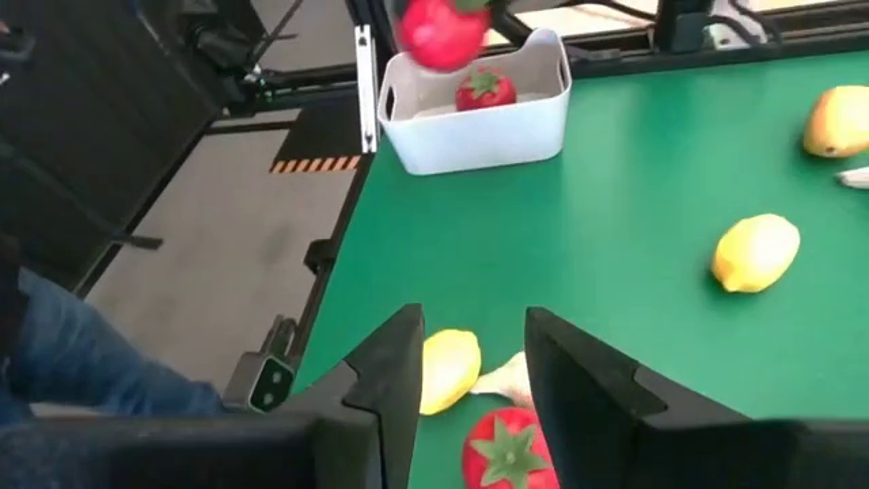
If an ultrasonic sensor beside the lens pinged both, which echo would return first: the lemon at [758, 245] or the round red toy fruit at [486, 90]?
the lemon
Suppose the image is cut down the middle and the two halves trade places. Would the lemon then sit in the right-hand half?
no
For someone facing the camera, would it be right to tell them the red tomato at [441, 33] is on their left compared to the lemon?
no
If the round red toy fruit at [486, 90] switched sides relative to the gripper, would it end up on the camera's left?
yes
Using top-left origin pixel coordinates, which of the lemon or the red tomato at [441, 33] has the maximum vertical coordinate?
the lemon
